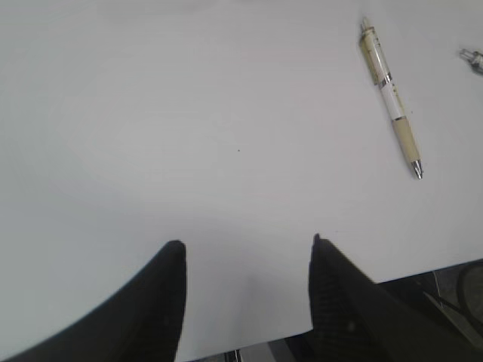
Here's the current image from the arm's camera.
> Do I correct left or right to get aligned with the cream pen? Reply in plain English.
It's right for the cream pen.
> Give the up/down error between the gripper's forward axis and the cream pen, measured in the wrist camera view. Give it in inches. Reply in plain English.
Looks like 0.7 in up.
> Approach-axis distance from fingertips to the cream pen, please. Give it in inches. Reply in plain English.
Around 8.8 in forward.
